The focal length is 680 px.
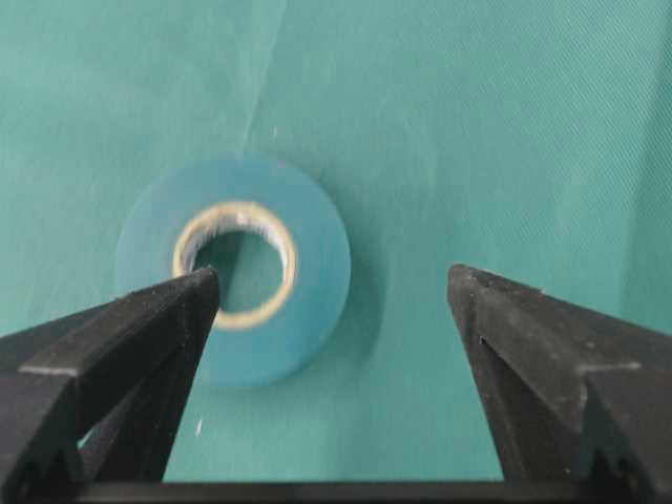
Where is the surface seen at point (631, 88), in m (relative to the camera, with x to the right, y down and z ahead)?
(0.110, -0.064, 0.250)

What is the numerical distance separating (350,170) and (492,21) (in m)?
0.080

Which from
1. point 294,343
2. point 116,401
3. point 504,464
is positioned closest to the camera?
point 116,401

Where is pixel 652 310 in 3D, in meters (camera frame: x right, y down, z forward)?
(0.109, 0.016, 0.232)

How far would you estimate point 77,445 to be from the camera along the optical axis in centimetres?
9.0

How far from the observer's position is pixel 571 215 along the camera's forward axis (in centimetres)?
23.8

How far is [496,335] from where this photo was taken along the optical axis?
123mm

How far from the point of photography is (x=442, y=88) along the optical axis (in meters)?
0.246

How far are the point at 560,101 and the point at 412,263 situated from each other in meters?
0.082

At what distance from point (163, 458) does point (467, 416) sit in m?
0.124

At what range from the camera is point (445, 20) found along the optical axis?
0.252 metres

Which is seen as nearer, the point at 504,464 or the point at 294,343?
the point at 504,464

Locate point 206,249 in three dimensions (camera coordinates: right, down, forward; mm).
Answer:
(-42, -4, 228)

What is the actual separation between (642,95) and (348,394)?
0.153 meters

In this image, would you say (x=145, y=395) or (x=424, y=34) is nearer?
(x=145, y=395)

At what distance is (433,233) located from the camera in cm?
23.4

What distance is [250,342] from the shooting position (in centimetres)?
20.5

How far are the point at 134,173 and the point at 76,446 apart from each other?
6.16 inches

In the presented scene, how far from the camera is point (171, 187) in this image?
214 millimetres

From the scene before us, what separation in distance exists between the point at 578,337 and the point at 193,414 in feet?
0.480

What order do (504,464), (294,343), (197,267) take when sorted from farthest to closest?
(197,267) > (294,343) > (504,464)

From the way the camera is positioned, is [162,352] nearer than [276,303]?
Yes

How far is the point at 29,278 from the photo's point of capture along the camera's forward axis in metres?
0.223
